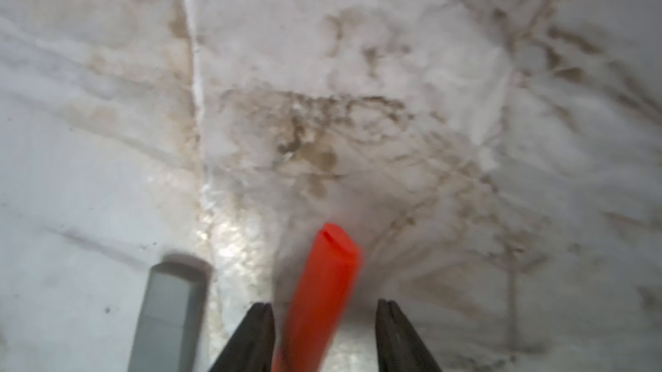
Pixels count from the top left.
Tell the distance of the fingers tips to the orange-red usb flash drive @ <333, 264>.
1.7 centimetres

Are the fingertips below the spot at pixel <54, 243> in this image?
yes

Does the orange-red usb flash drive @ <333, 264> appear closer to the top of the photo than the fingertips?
yes

